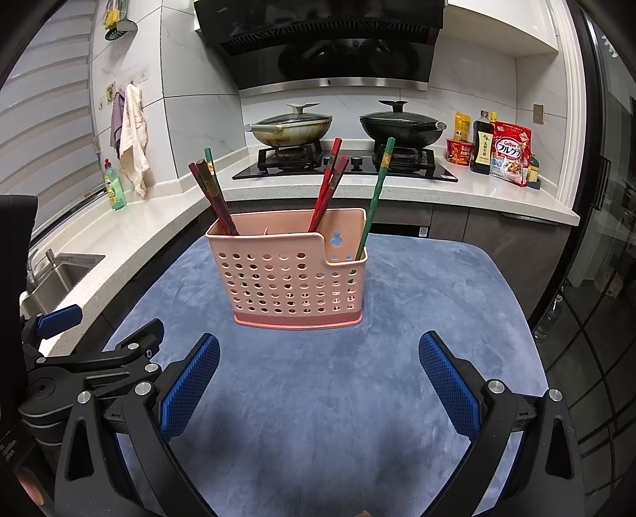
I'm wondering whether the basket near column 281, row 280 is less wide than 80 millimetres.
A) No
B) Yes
A
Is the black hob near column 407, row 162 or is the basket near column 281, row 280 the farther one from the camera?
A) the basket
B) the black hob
B
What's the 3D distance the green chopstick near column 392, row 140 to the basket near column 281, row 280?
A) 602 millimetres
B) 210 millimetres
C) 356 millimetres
B
